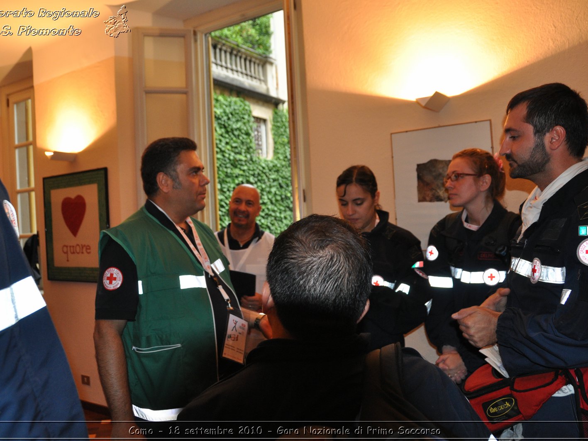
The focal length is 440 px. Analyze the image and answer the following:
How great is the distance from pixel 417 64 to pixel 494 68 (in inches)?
20.3

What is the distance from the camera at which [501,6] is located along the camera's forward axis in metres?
2.84

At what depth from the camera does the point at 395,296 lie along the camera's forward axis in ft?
7.26

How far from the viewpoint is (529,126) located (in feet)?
5.48

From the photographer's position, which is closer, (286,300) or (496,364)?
(286,300)

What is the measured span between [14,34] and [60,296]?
8.69 feet

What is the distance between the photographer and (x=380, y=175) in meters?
3.32

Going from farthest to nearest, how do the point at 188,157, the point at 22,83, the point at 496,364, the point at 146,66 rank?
the point at 22,83
the point at 146,66
the point at 188,157
the point at 496,364

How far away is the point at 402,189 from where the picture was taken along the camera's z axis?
323 centimetres

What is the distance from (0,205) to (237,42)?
41.2 ft

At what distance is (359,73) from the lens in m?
3.37

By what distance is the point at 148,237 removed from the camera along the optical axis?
1834mm

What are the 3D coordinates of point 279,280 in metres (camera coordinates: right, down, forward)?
(-0.03, 0.13, 0.99)

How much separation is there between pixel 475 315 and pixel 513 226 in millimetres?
744

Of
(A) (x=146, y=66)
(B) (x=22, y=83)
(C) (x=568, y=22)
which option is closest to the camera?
(C) (x=568, y=22)

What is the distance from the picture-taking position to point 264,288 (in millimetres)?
1100

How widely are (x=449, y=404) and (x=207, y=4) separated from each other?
166 inches

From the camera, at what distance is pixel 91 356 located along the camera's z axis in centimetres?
452

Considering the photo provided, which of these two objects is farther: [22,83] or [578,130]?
[22,83]

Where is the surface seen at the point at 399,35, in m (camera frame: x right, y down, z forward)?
(0.76, -1.34, 3.21)

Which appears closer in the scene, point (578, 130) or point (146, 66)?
point (578, 130)

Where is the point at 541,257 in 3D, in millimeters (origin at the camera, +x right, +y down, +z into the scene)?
(836, 123, 1510)

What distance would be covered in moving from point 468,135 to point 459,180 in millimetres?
864
